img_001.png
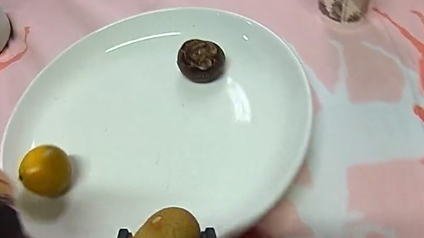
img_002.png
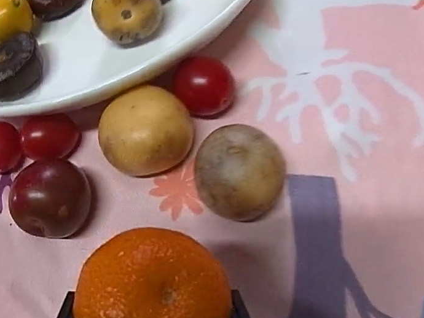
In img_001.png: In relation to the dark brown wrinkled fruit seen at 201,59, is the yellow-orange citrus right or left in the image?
left
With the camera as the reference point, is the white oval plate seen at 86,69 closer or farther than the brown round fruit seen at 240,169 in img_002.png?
farther
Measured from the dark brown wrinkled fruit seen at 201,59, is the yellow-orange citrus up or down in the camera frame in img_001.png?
down
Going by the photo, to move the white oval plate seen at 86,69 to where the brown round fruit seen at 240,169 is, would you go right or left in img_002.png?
right
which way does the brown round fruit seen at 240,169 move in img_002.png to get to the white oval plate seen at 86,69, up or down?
up
